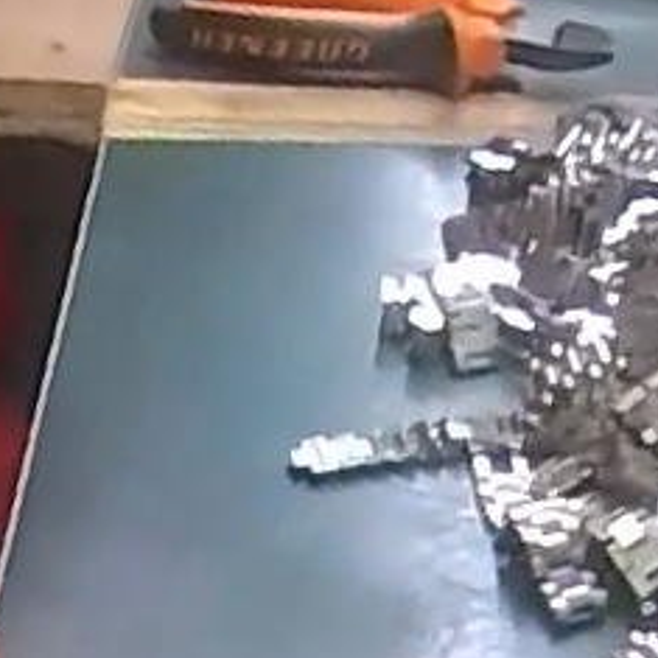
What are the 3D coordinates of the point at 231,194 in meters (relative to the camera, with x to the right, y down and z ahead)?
(-0.029, -0.040, 0.493)

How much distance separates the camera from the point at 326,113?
0.54 metres

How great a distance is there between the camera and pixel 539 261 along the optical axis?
0.43 meters

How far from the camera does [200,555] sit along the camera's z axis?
0.36 meters

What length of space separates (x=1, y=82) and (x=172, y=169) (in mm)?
108

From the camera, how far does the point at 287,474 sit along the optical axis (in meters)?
0.38

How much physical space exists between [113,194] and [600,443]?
201 mm

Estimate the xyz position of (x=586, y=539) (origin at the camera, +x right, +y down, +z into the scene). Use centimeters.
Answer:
(5.5, 4.5, 33.8)

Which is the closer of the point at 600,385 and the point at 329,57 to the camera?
the point at 600,385

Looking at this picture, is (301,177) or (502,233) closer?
(502,233)

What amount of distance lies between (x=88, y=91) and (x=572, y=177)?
190 mm

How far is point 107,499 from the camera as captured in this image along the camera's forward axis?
1.232ft

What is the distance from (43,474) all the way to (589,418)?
0.429 feet

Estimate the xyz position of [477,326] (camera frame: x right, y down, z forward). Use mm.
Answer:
(39, -1, 415)

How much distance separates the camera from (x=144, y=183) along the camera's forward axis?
49.7 centimetres

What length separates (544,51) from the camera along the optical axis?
534 mm

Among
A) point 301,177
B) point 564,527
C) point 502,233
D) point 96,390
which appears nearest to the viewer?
point 564,527

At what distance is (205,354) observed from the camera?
42.0 cm

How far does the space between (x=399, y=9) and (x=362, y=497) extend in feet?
0.76

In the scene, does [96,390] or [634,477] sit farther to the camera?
[96,390]

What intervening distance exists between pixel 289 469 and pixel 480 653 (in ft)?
0.24

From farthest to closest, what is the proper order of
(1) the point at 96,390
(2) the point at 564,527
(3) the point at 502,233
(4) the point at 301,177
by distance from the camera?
(4) the point at 301,177 → (3) the point at 502,233 → (1) the point at 96,390 → (2) the point at 564,527

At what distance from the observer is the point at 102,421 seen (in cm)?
40.0
